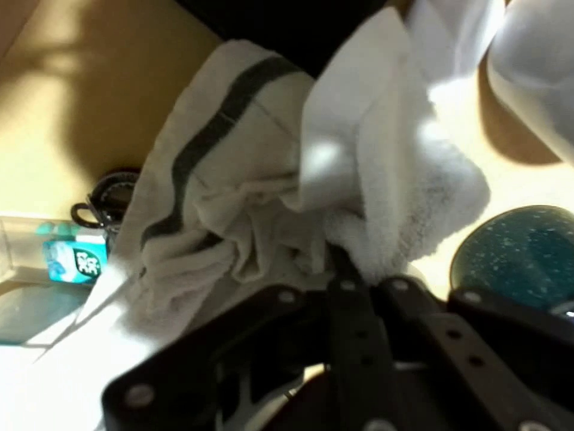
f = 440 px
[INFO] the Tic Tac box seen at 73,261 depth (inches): 11.2
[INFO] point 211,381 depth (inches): 3.6
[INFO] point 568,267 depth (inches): 9.8
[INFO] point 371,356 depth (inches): 3.6
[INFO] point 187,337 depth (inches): 4.0
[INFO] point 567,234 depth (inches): 10.7
